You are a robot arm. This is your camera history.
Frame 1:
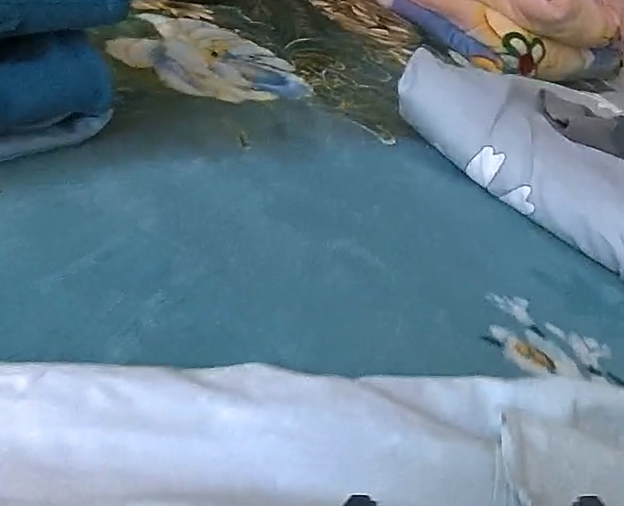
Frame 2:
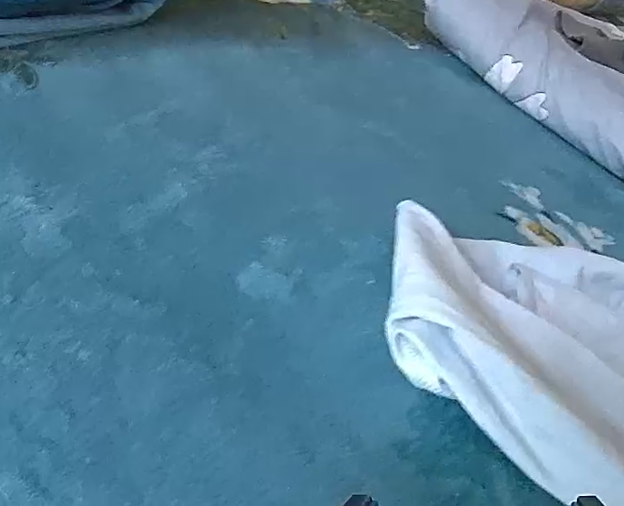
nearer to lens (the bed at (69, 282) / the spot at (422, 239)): The bed at (69, 282).
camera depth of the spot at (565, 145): 22 inches.
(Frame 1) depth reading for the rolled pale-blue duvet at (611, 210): 20 inches.
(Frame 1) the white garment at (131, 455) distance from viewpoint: 9 inches.
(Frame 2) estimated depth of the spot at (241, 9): 21 inches.
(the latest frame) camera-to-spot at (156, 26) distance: 17 inches.
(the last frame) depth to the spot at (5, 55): 13 inches.
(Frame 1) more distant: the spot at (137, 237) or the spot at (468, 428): The spot at (137, 237).
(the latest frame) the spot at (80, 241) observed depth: 10 inches.
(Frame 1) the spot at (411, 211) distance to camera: 19 inches.
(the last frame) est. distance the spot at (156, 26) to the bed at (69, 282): 10 inches.
